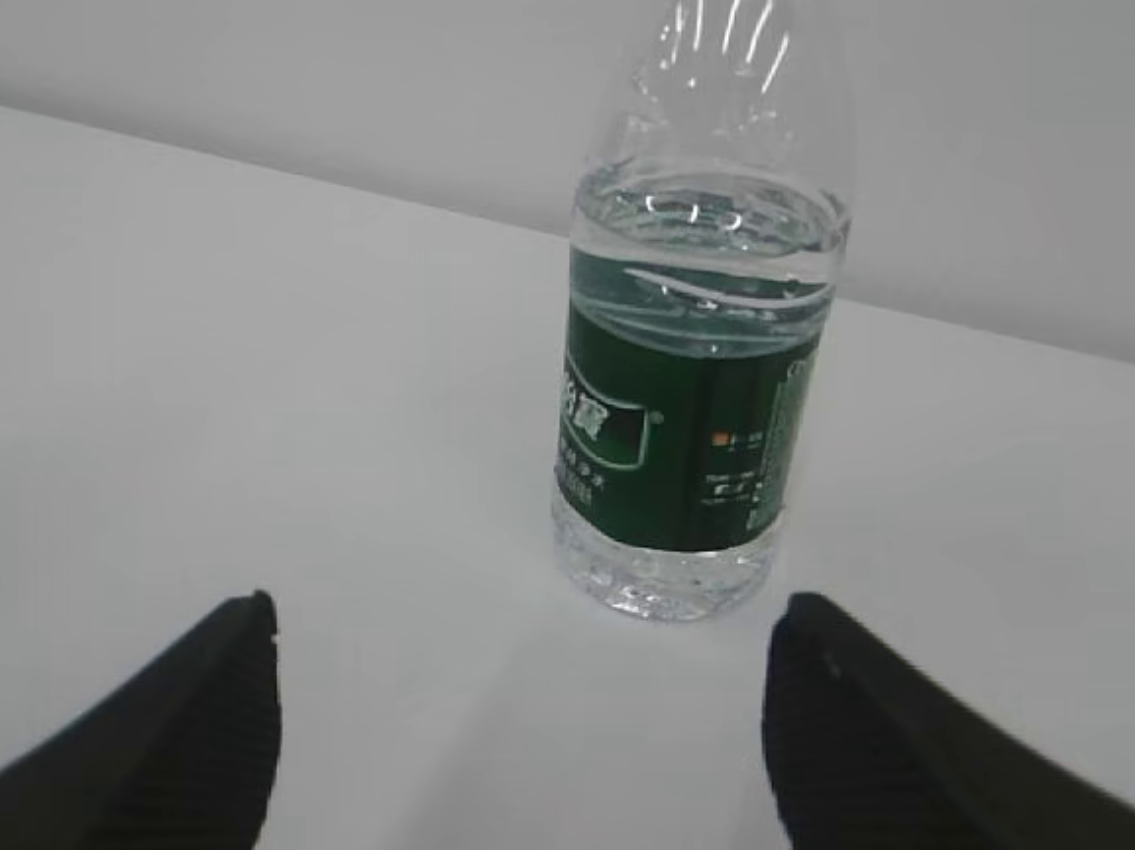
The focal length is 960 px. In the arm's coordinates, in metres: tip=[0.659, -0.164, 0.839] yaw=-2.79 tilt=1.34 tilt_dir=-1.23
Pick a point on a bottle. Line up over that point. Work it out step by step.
Bottle: at (715, 187)
Spot straight below the gripper: below the image
Offset right in the image ~ 0.041 m
Offset up in the image ~ 0.102 m
Image right, in the arm's axes = (cos(yaw), sin(yaw)) = (cos(-2.79), sin(-2.79)) = (-0.939, -0.344)
Image up, in the arm's axes = (-sin(yaw), cos(yaw)) = (0.344, -0.939)
Move = offset right * image right + offset up * image up = 0.041 * (-0.939, -0.344) + 0.102 * (0.344, -0.939) = (-0.003, -0.110) m
Goal = tip + move = (0.659, -0.164) + (-0.003, -0.110) = (0.656, -0.274) m
Distance to move = sqrt((-0.003)**2 + (-0.110)**2) = 0.110 m
Lined up already (within 0.02 m)? 0.110 >= 0.02, so no
